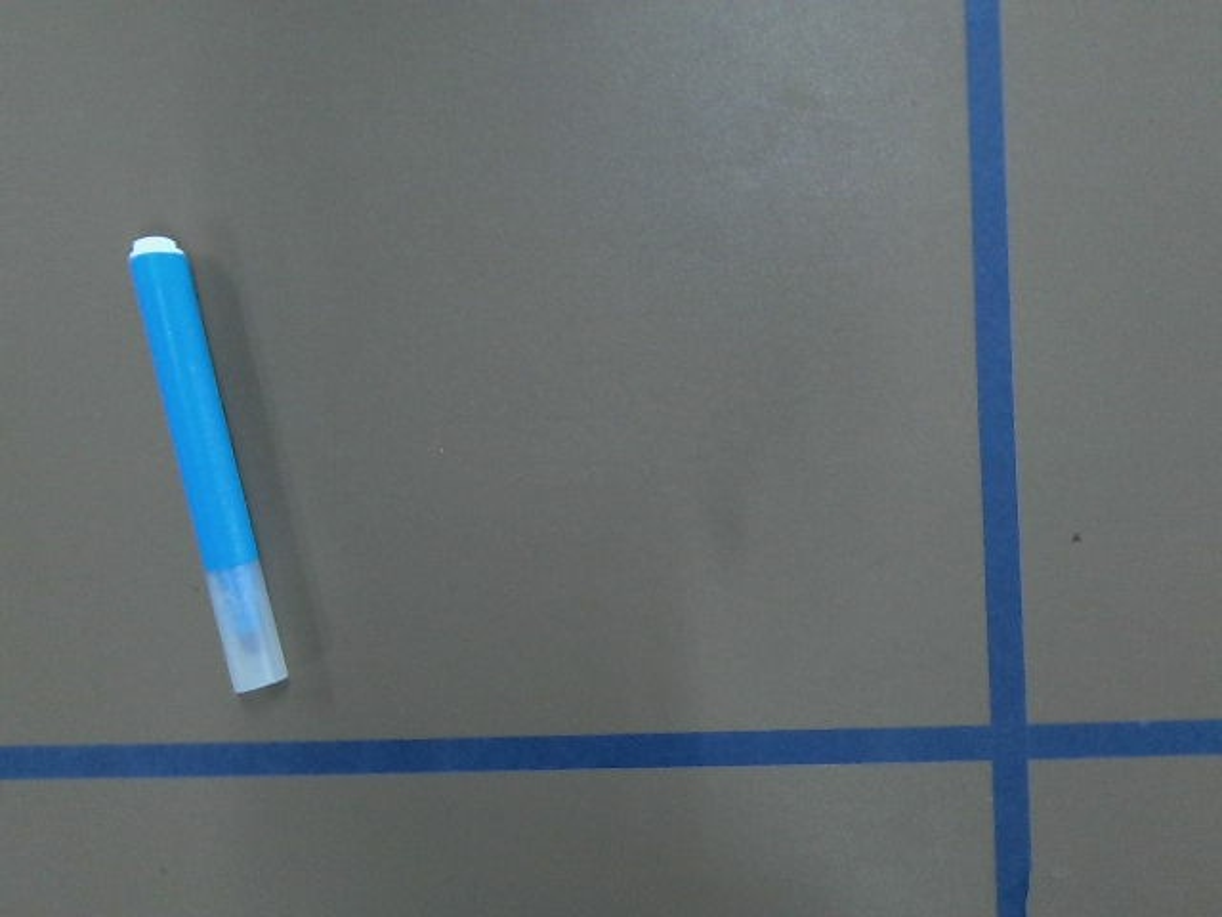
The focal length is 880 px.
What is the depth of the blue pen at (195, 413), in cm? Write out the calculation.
Real size ≈ 13.3 cm
Opposite edges: (152, 237), (262, 686)
Size in the image = sqrt((262 - 152)^2 + (686 - 237)^2) = 462 px
Distance from the camera = focal length * real size / size in the image = 880 * 13.3 / 462 = 25.3 cm
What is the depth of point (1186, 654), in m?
0.248
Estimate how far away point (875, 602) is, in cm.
25.2
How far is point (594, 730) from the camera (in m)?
0.256
